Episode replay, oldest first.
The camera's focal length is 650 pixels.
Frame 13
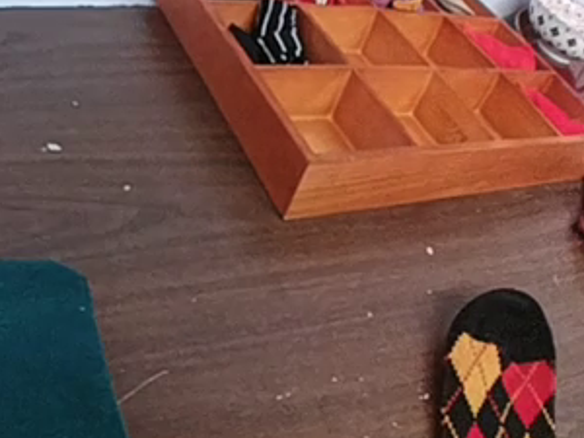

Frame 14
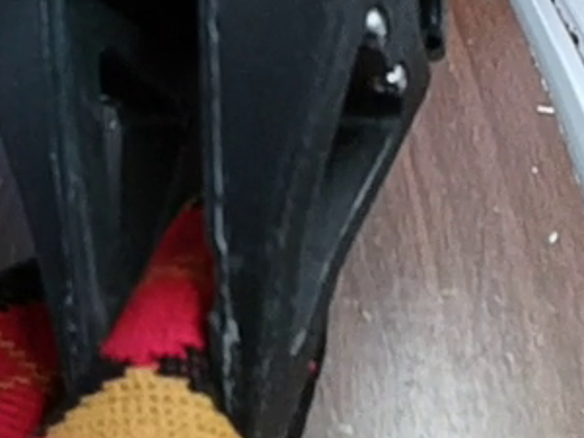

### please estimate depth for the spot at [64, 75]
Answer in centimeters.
8.8 centimetres.

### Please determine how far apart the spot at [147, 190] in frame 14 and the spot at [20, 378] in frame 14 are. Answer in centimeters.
4.2 centimetres.

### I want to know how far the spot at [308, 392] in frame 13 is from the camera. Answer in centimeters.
32.7 centimetres.

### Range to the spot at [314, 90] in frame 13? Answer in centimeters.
46.3 centimetres.

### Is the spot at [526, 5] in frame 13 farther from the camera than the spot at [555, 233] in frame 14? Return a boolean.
True

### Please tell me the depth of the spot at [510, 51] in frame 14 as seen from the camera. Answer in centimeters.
23.4 centimetres.

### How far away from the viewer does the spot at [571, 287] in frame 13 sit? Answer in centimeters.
45.6 centimetres.

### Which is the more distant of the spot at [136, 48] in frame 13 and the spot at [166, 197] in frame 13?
The spot at [136, 48] in frame 13.

